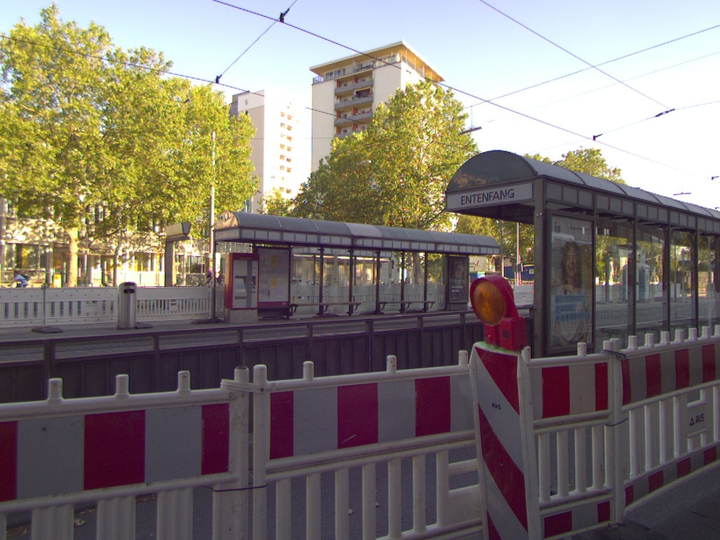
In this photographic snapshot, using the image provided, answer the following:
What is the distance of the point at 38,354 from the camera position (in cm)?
882

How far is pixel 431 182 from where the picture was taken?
4418cm

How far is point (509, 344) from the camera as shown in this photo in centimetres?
665

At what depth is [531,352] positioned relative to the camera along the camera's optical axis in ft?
22.9

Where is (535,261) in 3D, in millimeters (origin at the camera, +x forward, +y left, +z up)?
(7050, -2330, 104)

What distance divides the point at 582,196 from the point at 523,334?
2.43 metres

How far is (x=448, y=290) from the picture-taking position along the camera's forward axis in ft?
71.2

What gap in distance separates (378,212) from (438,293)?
83.4 feet

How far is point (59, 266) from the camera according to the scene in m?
37.9

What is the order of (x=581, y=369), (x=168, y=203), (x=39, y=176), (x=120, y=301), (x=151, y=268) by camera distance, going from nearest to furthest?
1. (x=581, y=369)
2. (x=120, y=301)
3. (x=39, y=176)
4. (x=168, y=203)
5. (x=151, y=268)

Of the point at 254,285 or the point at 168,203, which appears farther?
the point at 168,203

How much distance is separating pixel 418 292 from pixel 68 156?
71.9 feet

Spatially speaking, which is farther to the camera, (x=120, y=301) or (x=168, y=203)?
(x=168, y=203)

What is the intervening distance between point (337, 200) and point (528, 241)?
44.2m

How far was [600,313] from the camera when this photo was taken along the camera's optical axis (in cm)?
1430

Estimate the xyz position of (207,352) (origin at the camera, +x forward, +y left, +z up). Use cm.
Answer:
(915, 280, -146)

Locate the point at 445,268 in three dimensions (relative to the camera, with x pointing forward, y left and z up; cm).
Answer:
(2151, -352, 5)

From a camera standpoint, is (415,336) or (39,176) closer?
(415,336)

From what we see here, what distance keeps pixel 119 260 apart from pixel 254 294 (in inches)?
1419

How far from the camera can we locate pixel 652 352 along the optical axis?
3.39 metres

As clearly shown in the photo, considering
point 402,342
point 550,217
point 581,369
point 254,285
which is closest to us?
point 402,342

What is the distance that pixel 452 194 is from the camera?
26.3 feet

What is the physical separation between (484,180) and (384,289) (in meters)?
12.3
